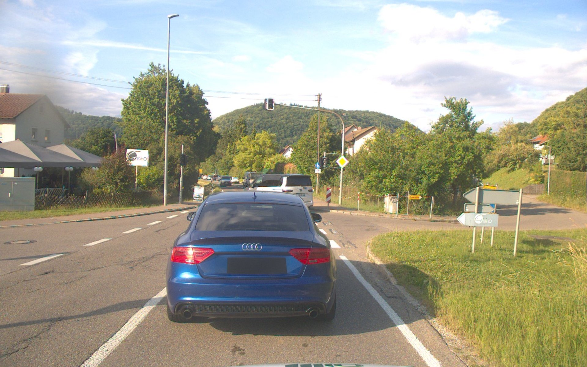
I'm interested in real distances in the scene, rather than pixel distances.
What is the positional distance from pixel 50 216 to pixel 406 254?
649 inches

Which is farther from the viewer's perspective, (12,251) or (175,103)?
(175,103)

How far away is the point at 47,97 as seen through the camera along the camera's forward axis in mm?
51517

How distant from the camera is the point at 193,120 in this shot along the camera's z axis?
69.9 metres

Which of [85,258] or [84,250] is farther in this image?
[84,250]

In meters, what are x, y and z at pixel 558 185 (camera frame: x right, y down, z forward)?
(22.74, 0.38, 43.14)

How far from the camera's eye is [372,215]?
82.7ft

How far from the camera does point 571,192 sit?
40442 mm

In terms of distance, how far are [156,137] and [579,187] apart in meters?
40.9

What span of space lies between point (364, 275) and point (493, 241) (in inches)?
296

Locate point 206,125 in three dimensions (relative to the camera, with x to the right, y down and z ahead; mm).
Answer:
(-13176, -7482, 70838)

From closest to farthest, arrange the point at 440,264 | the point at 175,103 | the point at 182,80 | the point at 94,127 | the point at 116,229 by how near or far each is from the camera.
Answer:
the point at 440,264 < the point at 116,229 < the point at 94,127 < the point at 175,103 < the point at 182,80

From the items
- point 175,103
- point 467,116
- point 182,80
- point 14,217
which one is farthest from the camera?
point 182,80

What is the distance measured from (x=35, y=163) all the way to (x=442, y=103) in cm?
2361

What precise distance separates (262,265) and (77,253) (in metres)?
7.64

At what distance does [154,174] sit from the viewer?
38929mm

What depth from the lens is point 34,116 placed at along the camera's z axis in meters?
50.2

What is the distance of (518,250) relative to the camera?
1209 centimetres

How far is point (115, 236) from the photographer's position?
47.9 ft

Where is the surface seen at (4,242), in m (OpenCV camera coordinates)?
(-7.94, 1.59, 13.32)

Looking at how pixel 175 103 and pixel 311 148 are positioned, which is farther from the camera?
pixel 175 103

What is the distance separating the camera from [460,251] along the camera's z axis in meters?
10.8

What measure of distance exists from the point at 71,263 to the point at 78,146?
35.3 m
